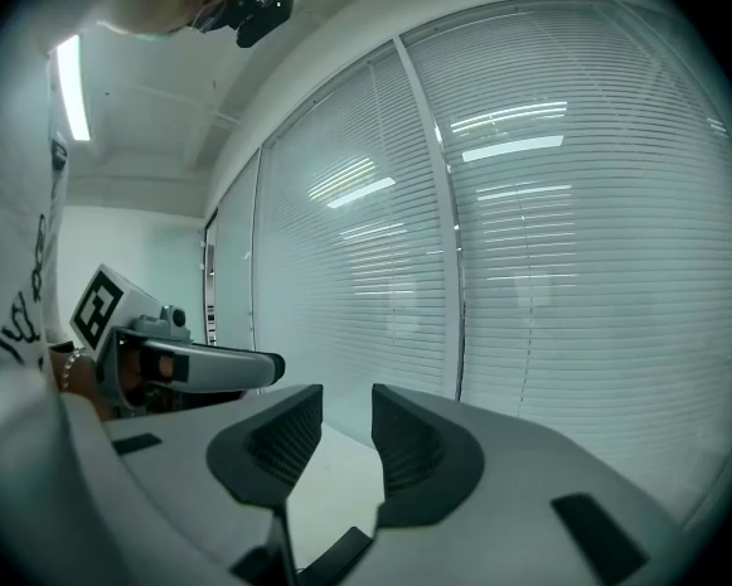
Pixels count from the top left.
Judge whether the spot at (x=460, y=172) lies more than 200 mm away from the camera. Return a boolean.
True
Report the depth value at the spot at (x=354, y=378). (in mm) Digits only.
602
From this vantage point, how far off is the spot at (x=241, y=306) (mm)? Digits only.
1135
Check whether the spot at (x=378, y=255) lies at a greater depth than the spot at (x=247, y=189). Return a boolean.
False
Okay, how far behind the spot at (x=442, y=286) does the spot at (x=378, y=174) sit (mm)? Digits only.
95
